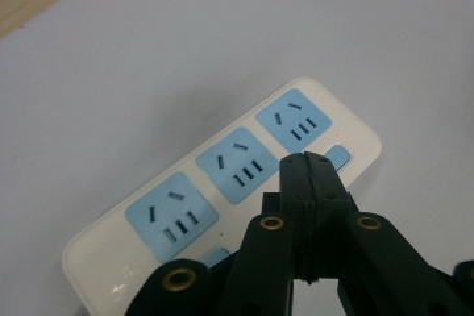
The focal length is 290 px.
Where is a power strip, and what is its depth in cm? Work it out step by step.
Location: (182, 219)
Endpoints: (82, 298), (350, 112)
Apparent size = sqrt((350 - 82)^2 + (298 - 112)^2) = 326 px
Real size: about 16.5 cm
Depth = focal length * real size / apparent size = 290 * 16.5 / 326 = 14.7 cm
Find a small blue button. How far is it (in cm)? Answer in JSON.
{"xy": [337, 154], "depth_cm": 16.1}
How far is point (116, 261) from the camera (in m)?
0.129
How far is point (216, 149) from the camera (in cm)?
15.6
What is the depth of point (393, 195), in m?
0.185
